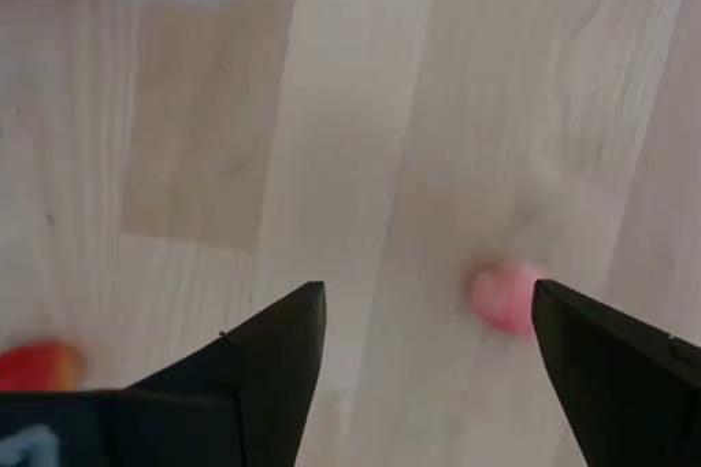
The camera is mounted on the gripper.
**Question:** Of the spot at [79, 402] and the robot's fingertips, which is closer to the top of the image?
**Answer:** The robot's fingertips are closer to the top edge than the spot at [79, 402].

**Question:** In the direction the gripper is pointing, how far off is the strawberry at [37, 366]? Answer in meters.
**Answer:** Looks like 0.031 m.

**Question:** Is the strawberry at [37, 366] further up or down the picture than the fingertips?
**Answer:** In the picture, the strawberry at [37, 366] appears further down.

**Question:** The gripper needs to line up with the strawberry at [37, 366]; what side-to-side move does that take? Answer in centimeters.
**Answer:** From here, 13.3 cm to the left.

